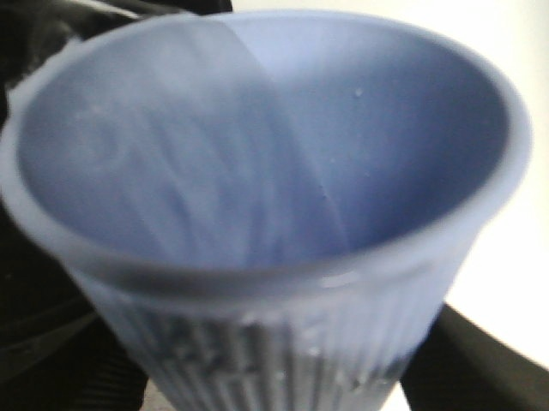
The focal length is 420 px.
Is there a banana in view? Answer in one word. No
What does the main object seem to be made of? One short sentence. It seems to be made of plastic.
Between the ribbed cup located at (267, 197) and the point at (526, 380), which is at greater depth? The ribbed cup located at (267, 197).
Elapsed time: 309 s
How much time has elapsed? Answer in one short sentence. 309 seconds have elapsed.
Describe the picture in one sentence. A close-up, slightly blurry view of an open, pale blue ribbed cup, with dark areas and a bright white surface behind it.
